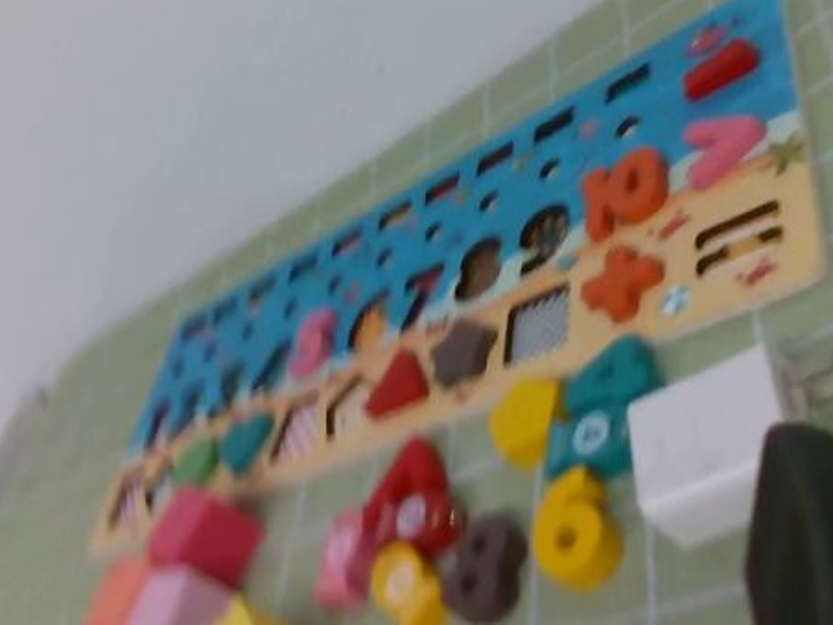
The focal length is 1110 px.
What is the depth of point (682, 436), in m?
0.36
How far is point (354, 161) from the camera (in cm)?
73.4
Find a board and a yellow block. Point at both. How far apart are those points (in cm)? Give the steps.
Board: at (647, 209), depth ≈ 46.4 cm
Yellow block: at (520, 421), depth ≈ 43.5 cm
Difference across the image ≈ 10.0 cm
Depth difference = 46.4 − 43.5 = 2.9 cm
Straight-line distance = √(difference across the image² + depth difference²) = √(10.0² + 2.9²) = 10.4 cm
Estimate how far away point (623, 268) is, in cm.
44.8
